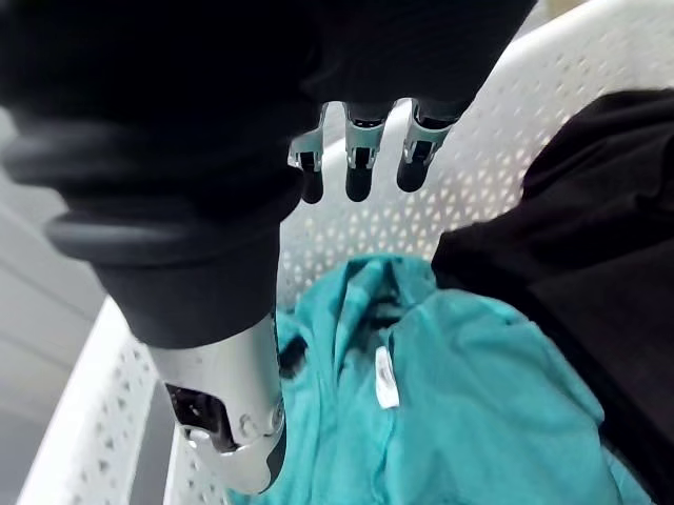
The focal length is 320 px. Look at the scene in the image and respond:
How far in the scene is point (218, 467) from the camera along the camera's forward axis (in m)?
0.068

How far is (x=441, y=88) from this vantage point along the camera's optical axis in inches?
2.80

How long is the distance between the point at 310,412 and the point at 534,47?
0.780 feet

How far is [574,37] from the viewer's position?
0.168 meters

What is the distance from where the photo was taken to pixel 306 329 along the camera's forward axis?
0.212 meters

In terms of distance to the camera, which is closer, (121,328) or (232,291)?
(232,291)

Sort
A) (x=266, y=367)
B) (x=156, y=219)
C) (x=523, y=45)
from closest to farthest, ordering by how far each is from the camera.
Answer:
(x=156, y=219) → (x=266, y=367) → (x=523, y=45)

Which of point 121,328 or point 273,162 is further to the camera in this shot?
point 121,328

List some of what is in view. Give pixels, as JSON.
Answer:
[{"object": "teal garment", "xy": [453, 411]}, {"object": "basket wall", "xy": [479, 158]}]

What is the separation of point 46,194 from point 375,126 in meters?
0.376

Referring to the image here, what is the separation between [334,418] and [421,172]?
13.7cm

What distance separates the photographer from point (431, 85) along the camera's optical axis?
0.227ft

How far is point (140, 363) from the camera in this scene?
208mm

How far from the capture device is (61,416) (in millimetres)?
164

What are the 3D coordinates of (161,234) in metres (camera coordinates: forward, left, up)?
(0.045, 0.024, 0.004)

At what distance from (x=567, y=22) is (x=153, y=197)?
0.225m

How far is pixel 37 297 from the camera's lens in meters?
0.287

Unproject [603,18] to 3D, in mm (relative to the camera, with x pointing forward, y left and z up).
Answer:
(161, -143, 129)
